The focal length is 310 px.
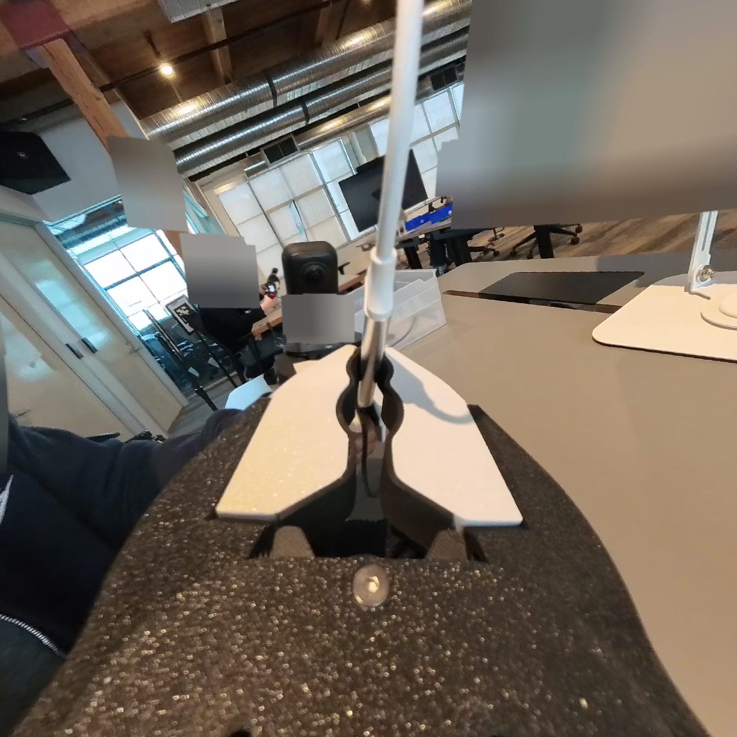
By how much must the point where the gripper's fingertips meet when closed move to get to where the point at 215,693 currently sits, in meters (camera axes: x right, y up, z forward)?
(-0.020, -0.049, -0.105)

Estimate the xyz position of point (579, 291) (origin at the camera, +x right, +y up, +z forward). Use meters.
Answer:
(0.316, 0.115, 0.463)

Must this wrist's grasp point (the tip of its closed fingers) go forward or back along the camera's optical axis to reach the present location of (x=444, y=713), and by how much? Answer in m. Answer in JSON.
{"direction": "back", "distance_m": 0.106}

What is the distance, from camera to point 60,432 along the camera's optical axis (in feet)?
1.101

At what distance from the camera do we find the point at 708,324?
0.954ft

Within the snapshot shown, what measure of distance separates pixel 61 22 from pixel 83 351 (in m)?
2.301

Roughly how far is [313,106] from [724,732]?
6200 millimetres

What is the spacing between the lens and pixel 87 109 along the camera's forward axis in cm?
222.7

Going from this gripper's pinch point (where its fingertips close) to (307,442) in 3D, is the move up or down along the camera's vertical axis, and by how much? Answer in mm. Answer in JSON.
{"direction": "down", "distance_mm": 27}

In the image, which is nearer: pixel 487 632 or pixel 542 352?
pixel 487 632

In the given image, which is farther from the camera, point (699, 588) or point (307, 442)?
point (699, 588)

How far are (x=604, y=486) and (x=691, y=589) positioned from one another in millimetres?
65

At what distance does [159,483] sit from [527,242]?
155.93 inches

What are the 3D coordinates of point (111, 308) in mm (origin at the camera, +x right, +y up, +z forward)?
(-2987, 695, 3600)

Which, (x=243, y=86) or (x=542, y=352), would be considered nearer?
(x=542, y=352)

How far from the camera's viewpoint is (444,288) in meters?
0.777

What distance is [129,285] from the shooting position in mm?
4379

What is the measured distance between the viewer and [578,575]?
56mm

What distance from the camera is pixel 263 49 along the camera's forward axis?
3.902 meters

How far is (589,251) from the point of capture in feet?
8.782

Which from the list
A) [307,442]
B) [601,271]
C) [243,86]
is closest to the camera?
[307,442]

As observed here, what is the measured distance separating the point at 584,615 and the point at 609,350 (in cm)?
35.4

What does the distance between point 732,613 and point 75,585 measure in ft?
1.461

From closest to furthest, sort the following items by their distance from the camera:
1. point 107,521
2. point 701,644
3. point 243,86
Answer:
point 701,644 → point 107,521 → point 243,86

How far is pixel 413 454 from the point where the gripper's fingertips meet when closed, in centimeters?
7.4

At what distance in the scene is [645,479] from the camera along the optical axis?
0.667ft

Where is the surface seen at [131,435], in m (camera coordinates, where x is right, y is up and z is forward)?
(-2.188, -0.617, 2.850)
